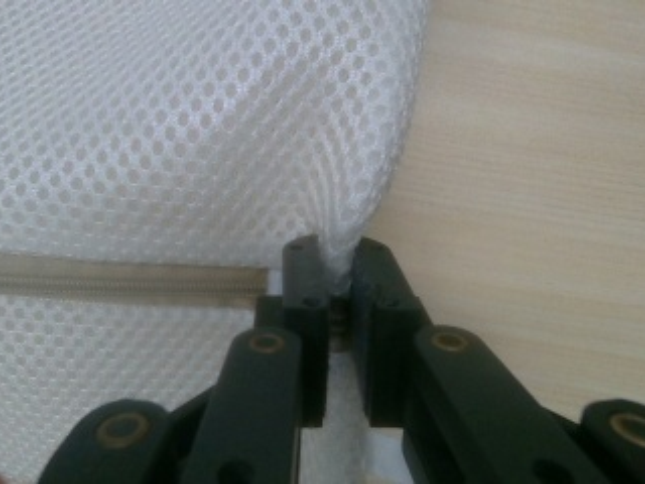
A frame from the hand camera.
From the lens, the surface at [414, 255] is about 15.9 cm away.
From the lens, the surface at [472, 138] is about 15.5 cm away.
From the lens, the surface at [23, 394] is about 11.8 cm away.
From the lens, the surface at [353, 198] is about 9.6 cm away.
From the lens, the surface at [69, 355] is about 11.1 cm away.
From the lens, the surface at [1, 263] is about 10.0 cm away.
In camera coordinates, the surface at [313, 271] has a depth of 8.7 cm.
